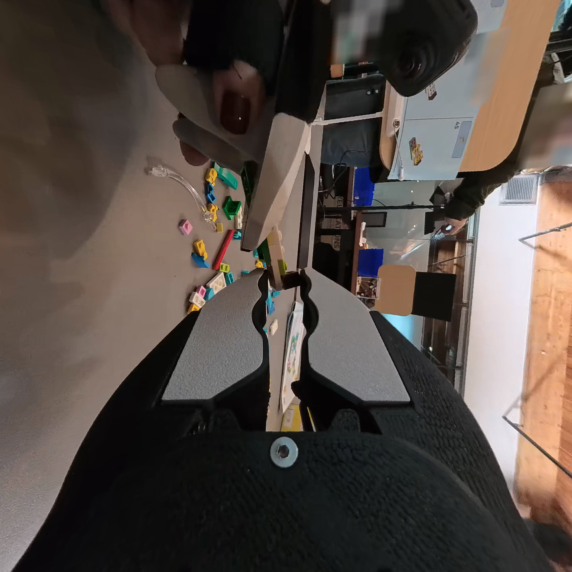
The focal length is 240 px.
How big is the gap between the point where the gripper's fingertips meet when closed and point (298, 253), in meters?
0.38

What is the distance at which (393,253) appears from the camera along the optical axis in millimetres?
3740

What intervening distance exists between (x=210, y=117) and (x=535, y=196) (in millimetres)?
4582

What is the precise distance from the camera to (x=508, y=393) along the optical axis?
322.8cm

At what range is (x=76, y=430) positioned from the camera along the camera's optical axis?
0.12 metres

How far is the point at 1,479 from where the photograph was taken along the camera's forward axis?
0.301 feet

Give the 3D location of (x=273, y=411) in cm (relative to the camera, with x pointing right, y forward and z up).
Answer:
(-2.2, 42.9, -22.4)

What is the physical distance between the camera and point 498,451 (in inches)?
128.66

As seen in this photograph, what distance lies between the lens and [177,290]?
0.573ft

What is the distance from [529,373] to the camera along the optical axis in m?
3.12

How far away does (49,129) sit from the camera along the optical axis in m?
0.10

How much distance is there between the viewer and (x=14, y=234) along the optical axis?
0.09 metres

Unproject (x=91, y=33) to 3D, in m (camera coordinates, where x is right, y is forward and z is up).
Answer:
(-0.088, 0.109, 0.114)

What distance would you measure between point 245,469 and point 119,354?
0.12m

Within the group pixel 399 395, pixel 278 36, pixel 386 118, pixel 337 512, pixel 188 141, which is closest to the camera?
pixel 337 512

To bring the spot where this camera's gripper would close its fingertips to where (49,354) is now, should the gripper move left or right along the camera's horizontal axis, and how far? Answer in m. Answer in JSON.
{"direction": "left", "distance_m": 0.102}

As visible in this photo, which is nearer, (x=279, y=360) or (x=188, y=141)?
(x=188, y=141)

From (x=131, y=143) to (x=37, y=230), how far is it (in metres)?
0.07

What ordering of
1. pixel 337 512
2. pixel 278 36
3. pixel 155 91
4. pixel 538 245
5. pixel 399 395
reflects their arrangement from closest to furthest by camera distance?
pixel 337 512, pixel 399 395, pixel 278 36, pixel 155 91, pixel 538 245

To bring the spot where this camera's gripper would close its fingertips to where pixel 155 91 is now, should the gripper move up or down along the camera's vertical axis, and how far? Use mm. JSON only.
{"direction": "up", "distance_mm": 107}

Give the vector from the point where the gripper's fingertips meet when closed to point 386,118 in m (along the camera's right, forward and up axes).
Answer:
(0.169, 0.263, 0.274)

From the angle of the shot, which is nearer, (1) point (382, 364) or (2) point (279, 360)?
(1) point (382, 364)

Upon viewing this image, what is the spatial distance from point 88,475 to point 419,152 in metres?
0.54

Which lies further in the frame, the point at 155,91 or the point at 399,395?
the point at 155,91

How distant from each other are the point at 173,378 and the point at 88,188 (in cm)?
10.5

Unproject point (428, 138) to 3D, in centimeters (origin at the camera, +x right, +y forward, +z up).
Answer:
(24.2, 40.9, 25.1)

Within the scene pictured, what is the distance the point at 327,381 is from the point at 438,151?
508mm
